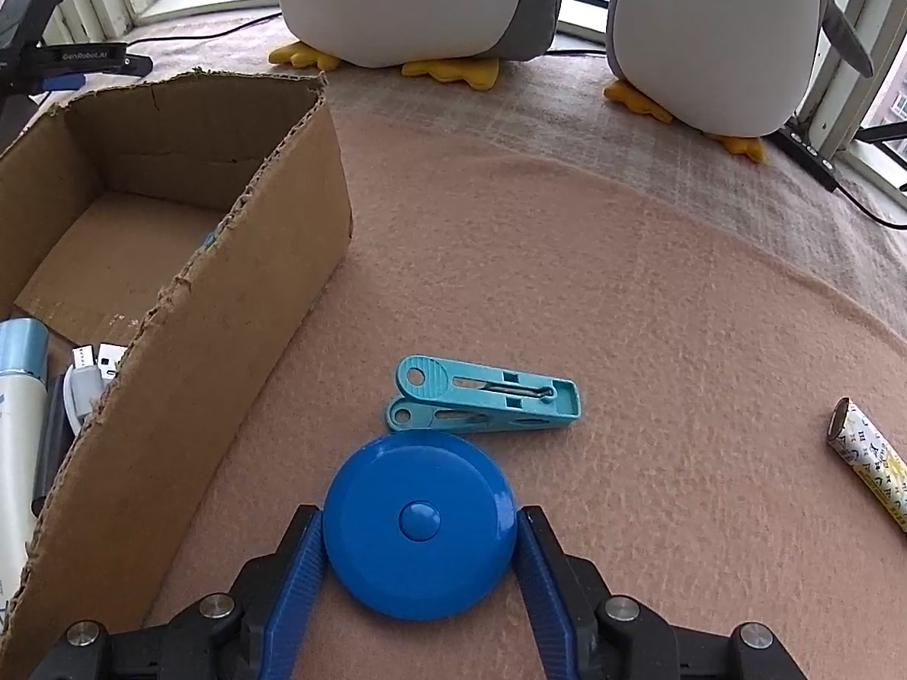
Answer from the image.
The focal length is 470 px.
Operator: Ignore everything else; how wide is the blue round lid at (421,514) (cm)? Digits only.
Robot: 4.8
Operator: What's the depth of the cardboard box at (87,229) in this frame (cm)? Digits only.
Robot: 18.0
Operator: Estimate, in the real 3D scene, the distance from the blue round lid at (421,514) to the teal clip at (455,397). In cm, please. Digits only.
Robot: 3.0
